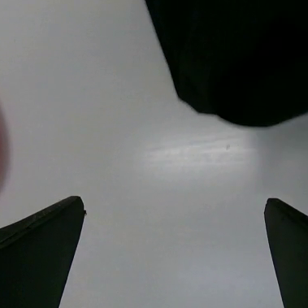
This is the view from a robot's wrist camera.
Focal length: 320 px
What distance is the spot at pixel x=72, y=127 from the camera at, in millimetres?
395 mm.
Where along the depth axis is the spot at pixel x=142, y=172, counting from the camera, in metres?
0.353 m.
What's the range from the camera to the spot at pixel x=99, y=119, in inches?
14.7 in.
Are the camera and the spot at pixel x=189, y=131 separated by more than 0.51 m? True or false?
False.
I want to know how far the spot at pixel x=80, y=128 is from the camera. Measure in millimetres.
389 mm.
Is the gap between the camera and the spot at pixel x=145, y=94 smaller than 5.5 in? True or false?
False.
